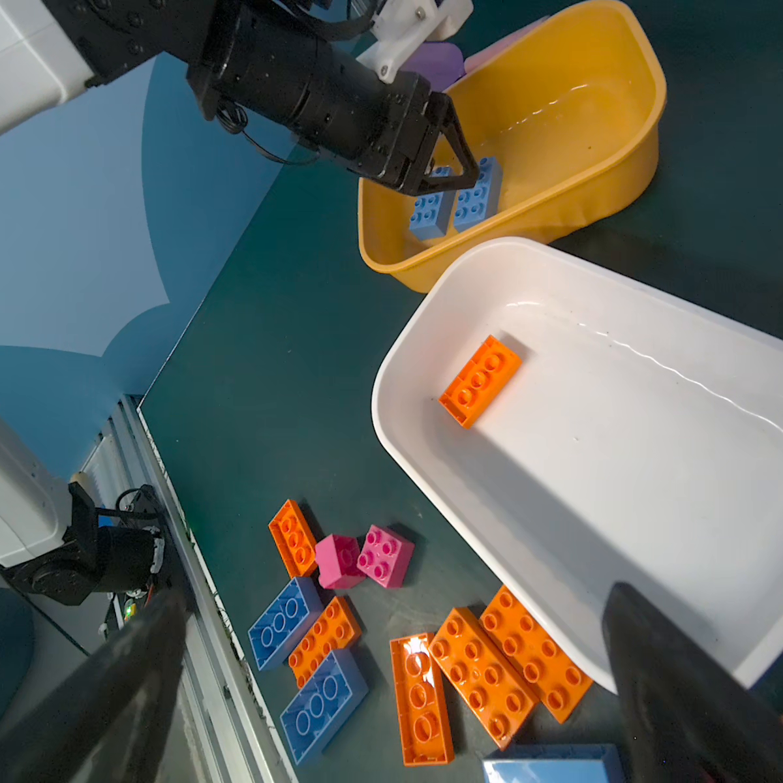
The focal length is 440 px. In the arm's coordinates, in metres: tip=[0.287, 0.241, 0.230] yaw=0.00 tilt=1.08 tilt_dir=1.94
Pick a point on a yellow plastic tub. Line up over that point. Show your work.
Yellow plastic tub: at (561, 107)
Spot straight below the gripper: (577, 613)
Gap right in the image ≈ 0.059 m (measured parallel to the ground, though from here the point appears left of the landing spot)
Gap up in the image ≈ 0.375 m
Image right, in the arm's axes = (cos(yaw), sin(yaw)) = (cos(0.00), sin(0.00)) = (1.000, 0.000)
Image up, in the arm's axes = (-sin(yaw), cos(yaw)) = (0.000, 1.000)
Move = gap right · image right + gap up · image up = 0.059 · (1.000, 0.000) + 0.375 · (0.000, 1.000) = (0.059, 0.375) m
New position = tip + move = (0.287, 0.241) + (0.059, 0.375) = (0.346, 0.616) m
Distance to move = √(0.059² + 0.375²) = 0.380 m
Already lined up (within 0.02 m)? 0.380 ≥ 0.02, so no
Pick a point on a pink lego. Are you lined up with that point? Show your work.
Pink lego: at (383, 561)
Spot straight below the gripper: (577, 613)
Gap right in the image ≈ -0.137 m
Gap up in the image ≈ 0.035 m
Image right, in the arm's axes = (cos(yaw), sin(yaw)) = (cos(0.00), sin(0.00)) = (1.000, 0.000)
Image up, in the arm's axes = (-sin(yaw), cos(yaw)) = (0.000, 1.000)
Move = gap right · image right + gap up · image up = -0.137 · (1.000, 0.000) + 0.035 · (0.000, 1.000) = (-0.137, 0.035) m
New position = tip + move = (0.287, 0.241) + (-0.137, 0.035) = (0.150, 0.276) m
Distance to move = √((-0.137)² + 0.035²) = 0.141 m
Lined up (within 0.02 m)? 0.141 ≥ 0.02, so no
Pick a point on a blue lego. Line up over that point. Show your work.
Blue lego: at (291, 613)
Spot straight below the gripper: (577, 613)
Gap right in the image ≈ -0.230 m
Gap up in the image ≈ 0.004 m
Image right, in the arm's axes = (cos(yaw), sin(yaw)) = (cos(0.00), sin(0.00)) = (1.000, 0.000)
Image up, in the arm's axes = (-sin(yaw), cos(yaw)) = (0.000, 1.000)
Move = gap right · image right + gap up · image up = -0.230 · (1.000, 0.000) + 0.004 · (0.000, 1.000) = (-0.230, 0.004) m
New position = tip + move = (0.287, 0.241) + (-0.230, 0.004) = (0.057, 0.245) m
Distance to move = √((-0.230)² + 0.004²) = 0.230 m
Already lined up (within 0.02 m)? 0.230 ≥ 0.02, so no
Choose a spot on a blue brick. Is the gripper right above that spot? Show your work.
Blue brick: at (335, 689)
Spot straight below the gripper: (577, 613)
Gap right in the image ≈ -0.184 m
Gap up in the image ≈ -0.042 m
Image right, in the arm's axes = (cos(yaw), sin(yaw)) = (cos(0.00), sin(0.00)) = (1.000, 0.000)
Image up, in the arm's axes = (-sin(yaw), cos(yaw)) = (0.000, 1.000)
Move = gap right · image right + gap up · image up = -0.184 · (1.000, 0.000) + (-0.042) · (0.000, 1.000) = (-0.184, -0.042) m
New position = tip + move = (0.287, 0.241) + (-0.184, -0.042) = (0.103, 0.199) m
Distance to move = √((-0.184)² + (-0.042)²) = 0.189 m
Lined up (within 0.02 m)? 0.189 ≥ 0.02, so no
